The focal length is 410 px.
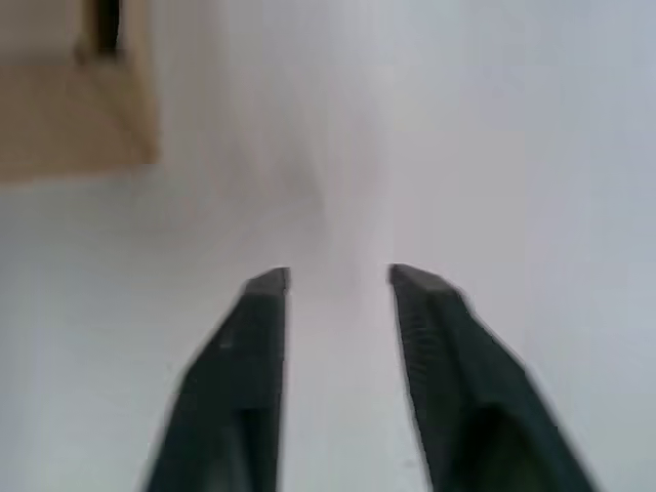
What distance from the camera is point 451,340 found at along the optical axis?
6.6 centimetres

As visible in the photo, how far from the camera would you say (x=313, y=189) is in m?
0.138

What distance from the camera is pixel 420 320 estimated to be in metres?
0.076

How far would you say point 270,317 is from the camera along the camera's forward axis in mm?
72

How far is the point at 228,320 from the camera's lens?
2.86 inches

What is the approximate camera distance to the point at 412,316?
82mm

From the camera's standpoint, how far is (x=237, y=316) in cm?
7.3

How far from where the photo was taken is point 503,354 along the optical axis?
65mm

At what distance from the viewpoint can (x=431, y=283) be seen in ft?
0.259

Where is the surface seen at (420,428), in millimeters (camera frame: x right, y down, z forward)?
(19, 35, 77)

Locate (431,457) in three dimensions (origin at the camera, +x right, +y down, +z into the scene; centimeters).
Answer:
(2.0, 3.8, 7.2)
